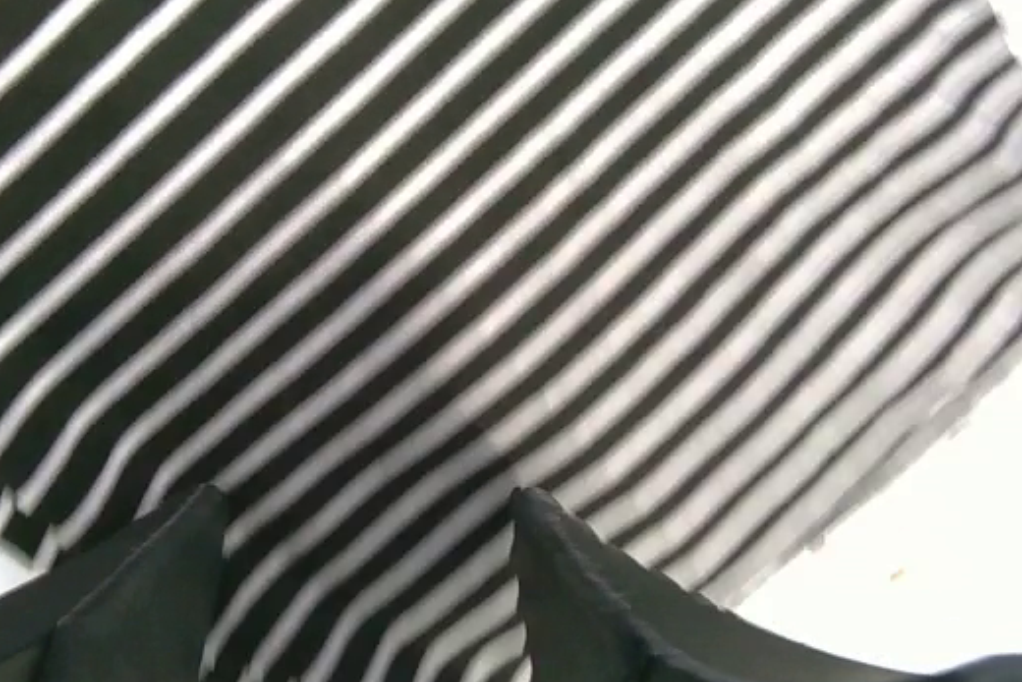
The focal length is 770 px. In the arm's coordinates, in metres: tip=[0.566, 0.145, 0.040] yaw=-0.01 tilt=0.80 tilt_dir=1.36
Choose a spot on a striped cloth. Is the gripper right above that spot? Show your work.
Striped cloth: at (366, 213)
Where the gripper would land: (362, 498)
Error right in the picture ≈ -0.001 m
Error up in the picture ≈ 0.054 m
Picture right, in the arm's axes = (cos(yaw), sin(yaw)) = (cos(-0.01), sin(-0.01)) = (1.000, -0.010)
Picture up, in the arm's axes = (-sin(yaw), cos(yaw)) = (0.010, 1.000)
Move = error right * picture right + error up * picture up = -0.001 * (1.000, -0.010) + 0.054 * (0.010, 1.000) = (0.000, 0.054) m
Goal = tip + move = (0.566, 0.145) + (0.000, 0.054) = (0.566, 0.199) m
Distance to move = sqrt(0.000^2 + 0.054^2) = 0.054 m
Lined up (within 0.02 m)? 0.054 >= 0.02, so no
